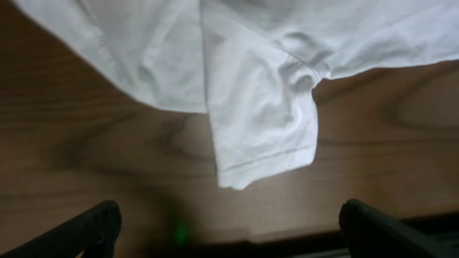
> How far must you still advance to be level with the white cloth at (234, 56)?
A. 23.3 cm B. 11.6 cm C. 5.7 cm D. 47.1 cm
B
> Point the gripper at the white cloth at (234, 56): going by the camera picture, up or down?
A. up B. down
A
